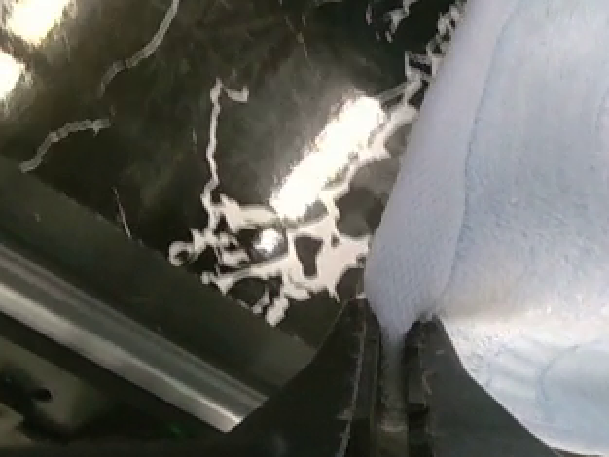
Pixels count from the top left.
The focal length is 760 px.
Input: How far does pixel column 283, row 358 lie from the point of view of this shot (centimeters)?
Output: 29.6 cm
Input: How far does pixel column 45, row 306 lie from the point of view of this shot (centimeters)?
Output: 28.4 cm
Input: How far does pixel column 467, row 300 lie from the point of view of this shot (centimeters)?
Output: 22.9 cm
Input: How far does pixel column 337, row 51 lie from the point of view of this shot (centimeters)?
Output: 24.0 cm
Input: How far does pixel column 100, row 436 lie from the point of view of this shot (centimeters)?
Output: 29.0 cm
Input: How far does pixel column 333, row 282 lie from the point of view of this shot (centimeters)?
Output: 27.9 cm
